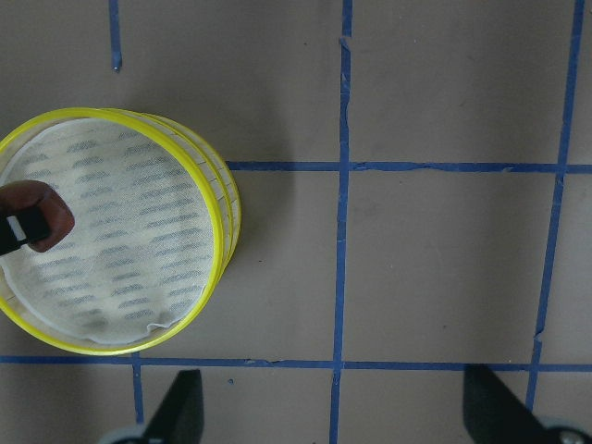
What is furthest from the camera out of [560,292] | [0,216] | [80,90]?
[560,292]

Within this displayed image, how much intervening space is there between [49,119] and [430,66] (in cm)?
36.4

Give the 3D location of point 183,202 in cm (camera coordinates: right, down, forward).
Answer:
(-10.5, -1.8, 39.6)

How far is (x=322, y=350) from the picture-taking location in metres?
0.517

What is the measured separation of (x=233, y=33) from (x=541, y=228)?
1.308 ft

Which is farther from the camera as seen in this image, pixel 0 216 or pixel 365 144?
pixel 365 144

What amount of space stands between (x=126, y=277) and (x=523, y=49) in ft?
1.515

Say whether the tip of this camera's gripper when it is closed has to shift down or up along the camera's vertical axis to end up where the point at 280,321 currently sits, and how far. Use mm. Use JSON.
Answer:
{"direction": "down", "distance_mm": 60}

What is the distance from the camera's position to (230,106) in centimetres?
46.3

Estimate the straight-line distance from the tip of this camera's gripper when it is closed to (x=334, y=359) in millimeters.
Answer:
376

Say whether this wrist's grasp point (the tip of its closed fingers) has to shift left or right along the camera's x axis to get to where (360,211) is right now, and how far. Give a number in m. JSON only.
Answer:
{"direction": "right", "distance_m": 0.058}

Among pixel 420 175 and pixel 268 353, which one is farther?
pixel 268 353

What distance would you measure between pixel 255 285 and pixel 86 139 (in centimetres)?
23.5

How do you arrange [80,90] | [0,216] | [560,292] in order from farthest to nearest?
[560,292] > [80,90] > [0,216]

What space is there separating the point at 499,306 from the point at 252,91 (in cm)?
37.2

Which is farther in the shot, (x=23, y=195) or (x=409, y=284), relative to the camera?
(x=409, y=284)

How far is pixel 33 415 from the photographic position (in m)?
0.544

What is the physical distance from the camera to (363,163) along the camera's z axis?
0.472 meters

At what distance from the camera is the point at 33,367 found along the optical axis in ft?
1.742

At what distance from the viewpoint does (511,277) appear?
495 millimetres

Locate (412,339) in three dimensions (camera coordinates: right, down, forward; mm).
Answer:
(136, 140, 512)

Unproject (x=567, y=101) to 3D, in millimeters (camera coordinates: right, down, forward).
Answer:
(286, -128, 455)

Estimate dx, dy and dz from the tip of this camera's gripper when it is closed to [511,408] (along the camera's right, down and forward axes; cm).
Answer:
(4.6, -0.7, -4.4)

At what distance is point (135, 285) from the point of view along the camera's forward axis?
413 mm

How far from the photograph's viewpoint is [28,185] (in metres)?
0.316

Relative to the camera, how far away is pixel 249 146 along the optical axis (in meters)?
0.470

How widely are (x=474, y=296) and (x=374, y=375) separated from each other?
0.152m
